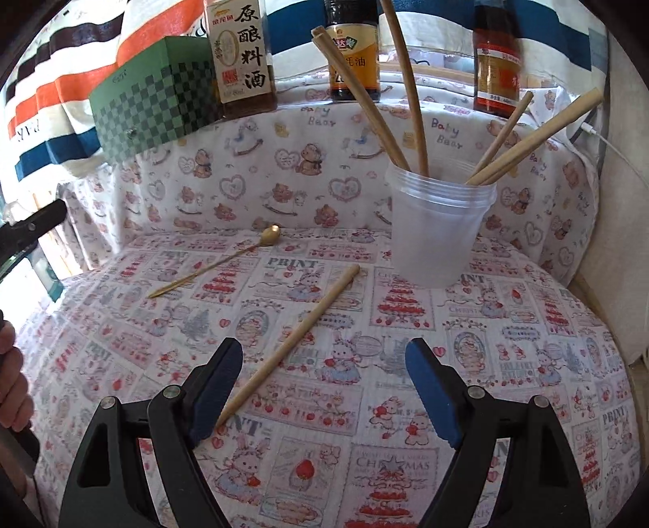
From this vantage point, how far off is the point at (239, 100) (inches)?
=> 8.6 in
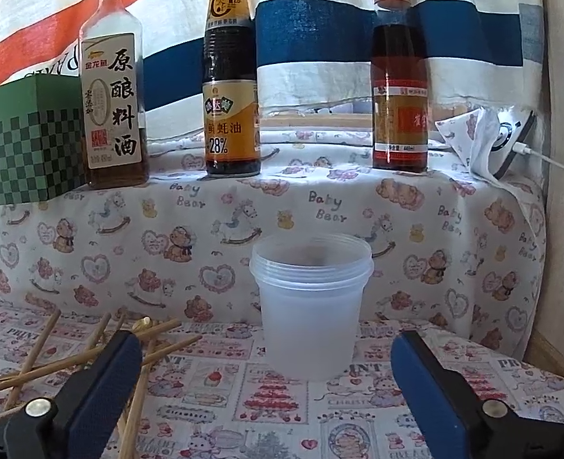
From this vantage point, how far off is the point at (129, 42) (inches)?
=> 12.1 in
